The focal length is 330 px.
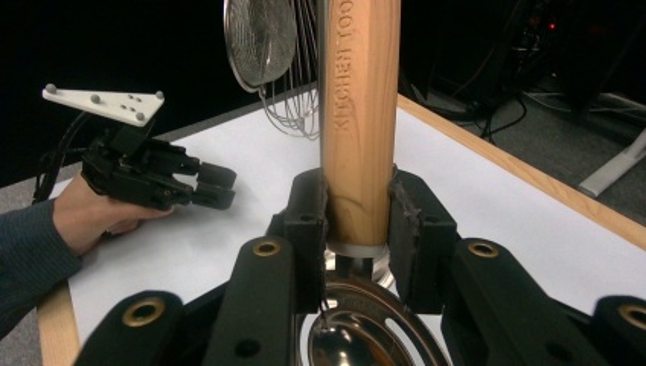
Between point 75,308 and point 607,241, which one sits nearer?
point 75,308

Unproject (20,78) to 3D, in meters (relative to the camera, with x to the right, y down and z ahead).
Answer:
(-0.958, -0.330, 1.046)

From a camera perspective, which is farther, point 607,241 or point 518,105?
point 518,105

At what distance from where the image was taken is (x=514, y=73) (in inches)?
63.10

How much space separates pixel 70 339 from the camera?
294mm

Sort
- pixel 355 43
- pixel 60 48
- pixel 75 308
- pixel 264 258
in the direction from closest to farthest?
pixel 264 258 < pixel 355 43 < pixel 75 308 < pixel 60 48

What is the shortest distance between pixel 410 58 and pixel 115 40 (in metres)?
1.263

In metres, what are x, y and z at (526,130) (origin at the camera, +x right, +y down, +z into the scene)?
(0.979, -0.250, 1.581)

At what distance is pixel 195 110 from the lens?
1.448 m

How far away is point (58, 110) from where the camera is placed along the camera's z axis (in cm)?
115.7

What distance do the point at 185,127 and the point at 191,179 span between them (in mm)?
1140

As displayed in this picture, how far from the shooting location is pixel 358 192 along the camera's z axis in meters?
0.095

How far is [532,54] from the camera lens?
1.602 m

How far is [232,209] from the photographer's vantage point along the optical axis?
39.7 centimetres

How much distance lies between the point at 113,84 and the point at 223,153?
3.314 feet

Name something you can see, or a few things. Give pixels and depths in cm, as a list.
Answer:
- ladle [361,115]: 9.3 cm

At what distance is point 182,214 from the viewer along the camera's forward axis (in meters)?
0.394

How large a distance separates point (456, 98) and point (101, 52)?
1.549 metres
